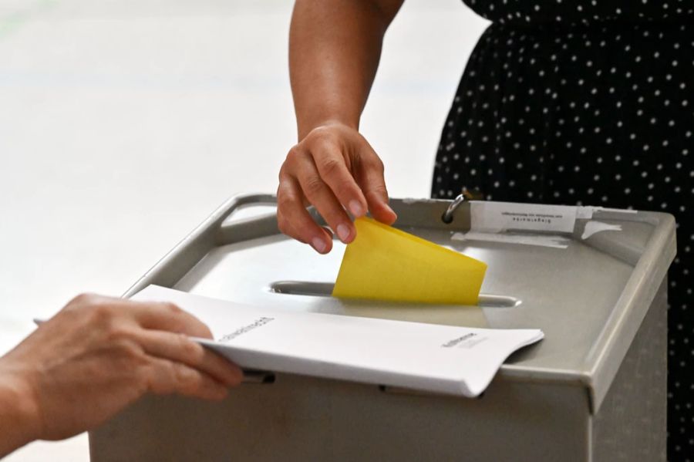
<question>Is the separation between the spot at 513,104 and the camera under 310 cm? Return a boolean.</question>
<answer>true</answer>
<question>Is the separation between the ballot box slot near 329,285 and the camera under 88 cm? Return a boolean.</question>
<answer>false</answer>
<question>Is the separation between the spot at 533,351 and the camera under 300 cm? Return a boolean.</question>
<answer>true</answer>
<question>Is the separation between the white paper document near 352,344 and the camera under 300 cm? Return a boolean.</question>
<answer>true</answer>
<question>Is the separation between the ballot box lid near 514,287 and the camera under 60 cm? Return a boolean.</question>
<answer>false</answer>
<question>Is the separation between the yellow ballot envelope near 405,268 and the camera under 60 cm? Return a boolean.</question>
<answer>false</answer>
